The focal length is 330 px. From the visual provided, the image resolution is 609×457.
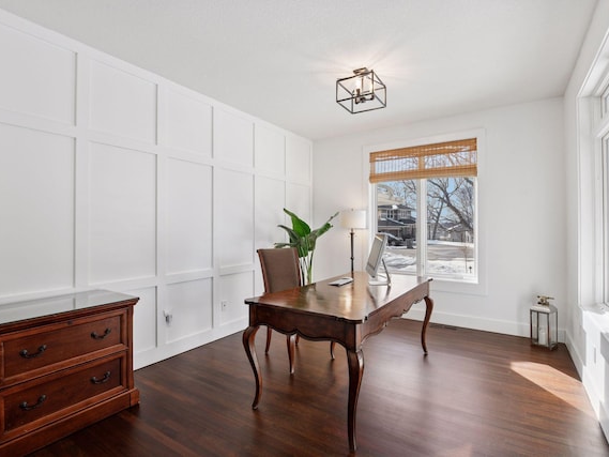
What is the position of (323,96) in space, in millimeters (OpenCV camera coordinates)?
(207, -1399, 3495)

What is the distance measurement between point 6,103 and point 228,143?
1.95m

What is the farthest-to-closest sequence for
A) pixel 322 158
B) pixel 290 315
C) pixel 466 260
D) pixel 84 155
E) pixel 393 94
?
pixel 322 158 > pixel 466 260 > pixel 393 94 > pixel 84 155 > pixel 290 315

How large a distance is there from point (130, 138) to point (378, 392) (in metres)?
2.87

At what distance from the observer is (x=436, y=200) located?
4.28 metres

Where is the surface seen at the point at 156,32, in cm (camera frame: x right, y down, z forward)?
(-107, -142, 240)

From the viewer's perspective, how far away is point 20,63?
2.25m

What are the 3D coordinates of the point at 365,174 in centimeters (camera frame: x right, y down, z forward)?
(89, -77, 475)

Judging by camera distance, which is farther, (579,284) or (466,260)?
(466,260)

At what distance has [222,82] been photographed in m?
3.20

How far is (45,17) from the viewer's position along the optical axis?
88.3 inches

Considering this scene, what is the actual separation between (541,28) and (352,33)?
1.31 metres

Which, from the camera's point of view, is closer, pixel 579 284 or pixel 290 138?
pixel 579 284

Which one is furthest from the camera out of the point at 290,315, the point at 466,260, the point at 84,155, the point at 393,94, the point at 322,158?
the point at 322,158

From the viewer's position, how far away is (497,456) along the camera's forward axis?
1.71 meters

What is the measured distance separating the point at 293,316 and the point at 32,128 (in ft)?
7.17

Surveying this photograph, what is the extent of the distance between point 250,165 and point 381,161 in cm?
183

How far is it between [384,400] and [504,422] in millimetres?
727

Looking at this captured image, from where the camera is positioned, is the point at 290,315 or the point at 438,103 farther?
the point at 438,103

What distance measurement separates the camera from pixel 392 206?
15.2ft

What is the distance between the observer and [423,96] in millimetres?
3475

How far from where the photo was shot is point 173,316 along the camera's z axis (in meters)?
3.21

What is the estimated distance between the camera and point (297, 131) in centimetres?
473
